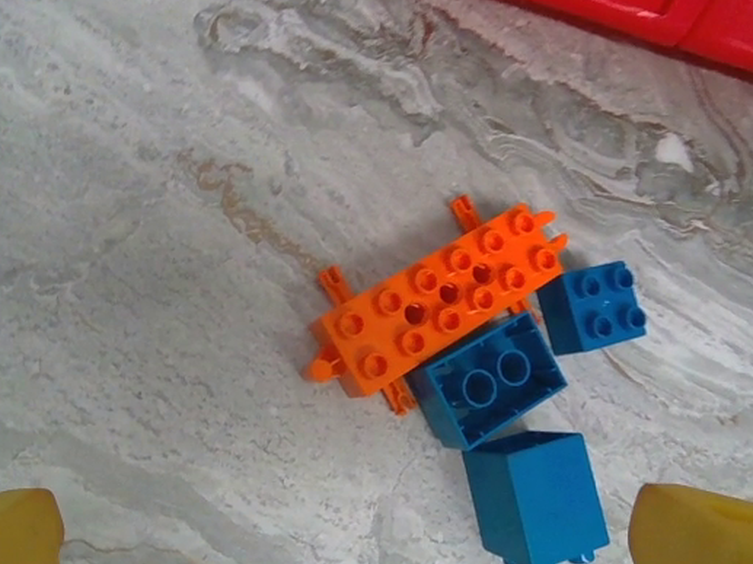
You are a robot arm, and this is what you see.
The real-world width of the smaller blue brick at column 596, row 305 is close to 3.7 centimeters.
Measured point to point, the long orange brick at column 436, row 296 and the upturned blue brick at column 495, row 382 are 3.8 centimeters apart.
